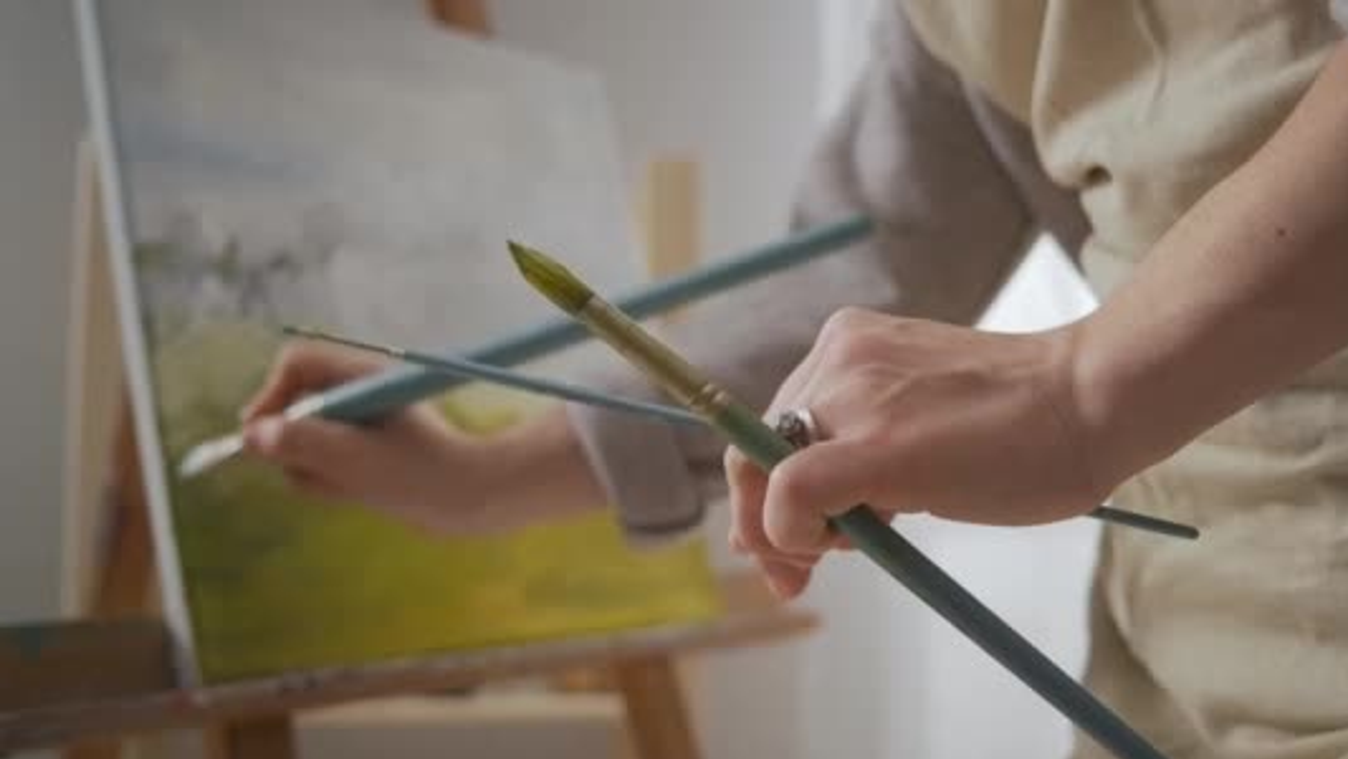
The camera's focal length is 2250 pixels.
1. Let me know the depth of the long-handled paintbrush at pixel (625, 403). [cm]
67 centimetres
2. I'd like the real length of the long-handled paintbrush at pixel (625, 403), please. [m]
0.28 metres
